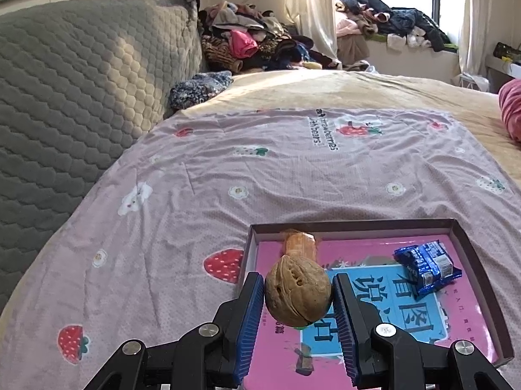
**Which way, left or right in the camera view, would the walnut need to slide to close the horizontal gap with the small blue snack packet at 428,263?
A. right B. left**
A. right

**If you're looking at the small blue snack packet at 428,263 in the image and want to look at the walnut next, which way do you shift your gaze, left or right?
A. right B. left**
B. left

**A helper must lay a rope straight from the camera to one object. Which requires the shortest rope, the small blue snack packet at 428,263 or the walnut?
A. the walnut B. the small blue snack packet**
A. the walnut

